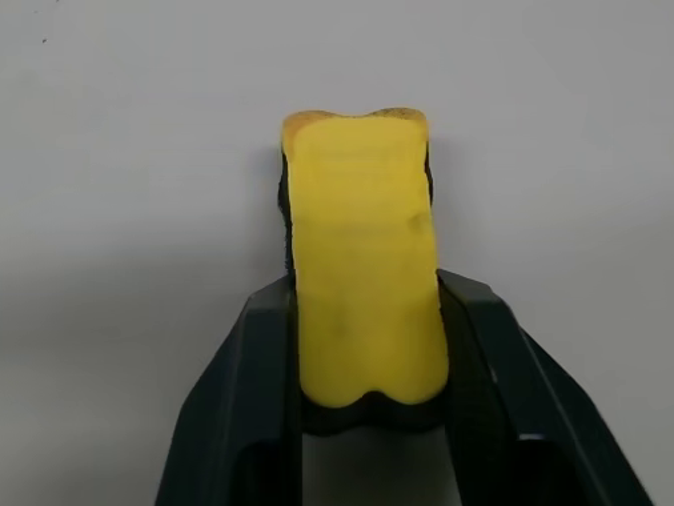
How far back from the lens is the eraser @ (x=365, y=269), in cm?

9.1 cm or so.

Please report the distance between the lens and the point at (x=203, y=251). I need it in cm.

Roughly 11.7 cm from the viewpoint.

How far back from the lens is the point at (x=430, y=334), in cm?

8.7 cm, roughly.

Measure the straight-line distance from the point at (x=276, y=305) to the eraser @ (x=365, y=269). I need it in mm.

19 mm or so.

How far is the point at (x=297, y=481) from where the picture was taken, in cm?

6.9 cm.

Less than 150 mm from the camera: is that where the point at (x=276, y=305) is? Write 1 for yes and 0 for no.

1

